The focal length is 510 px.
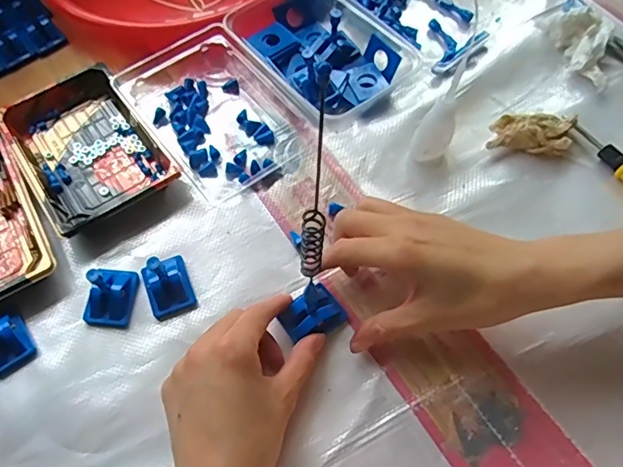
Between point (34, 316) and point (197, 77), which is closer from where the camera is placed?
point (34, 316)

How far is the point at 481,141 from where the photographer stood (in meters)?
0.459

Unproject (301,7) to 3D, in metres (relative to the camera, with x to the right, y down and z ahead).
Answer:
(-0.012, -0.228, 0.529)

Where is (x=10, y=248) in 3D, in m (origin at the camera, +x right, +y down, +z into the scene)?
(-0.249, 0.012, 0.402)

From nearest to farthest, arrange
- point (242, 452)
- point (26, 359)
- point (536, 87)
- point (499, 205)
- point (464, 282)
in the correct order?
point (242, 452) < point (464, 282) < point (26, 359) < point (499, 205) < point (536, 87)

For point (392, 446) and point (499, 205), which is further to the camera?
point (499, 205)

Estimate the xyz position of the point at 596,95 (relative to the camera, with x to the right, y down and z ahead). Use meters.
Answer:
(0.250, -0.120, 0.477)

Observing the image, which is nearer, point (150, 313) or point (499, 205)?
point (150, 313)

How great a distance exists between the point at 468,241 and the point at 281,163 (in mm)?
182

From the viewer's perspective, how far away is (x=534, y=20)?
52.9cm

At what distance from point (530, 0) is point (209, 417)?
517 millimetres

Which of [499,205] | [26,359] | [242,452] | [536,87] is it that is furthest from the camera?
[536,87]

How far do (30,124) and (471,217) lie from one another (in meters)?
0.403

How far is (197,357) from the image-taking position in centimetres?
30.2

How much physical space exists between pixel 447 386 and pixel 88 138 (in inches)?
14.61

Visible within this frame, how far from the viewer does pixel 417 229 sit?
33.3cm

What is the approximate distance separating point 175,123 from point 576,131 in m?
0.349

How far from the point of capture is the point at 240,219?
16.45 inches

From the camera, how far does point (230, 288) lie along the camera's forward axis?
0.387m

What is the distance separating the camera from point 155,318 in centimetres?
37.3

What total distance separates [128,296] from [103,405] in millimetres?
82

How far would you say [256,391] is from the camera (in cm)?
29.6

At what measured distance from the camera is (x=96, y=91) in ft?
1.579
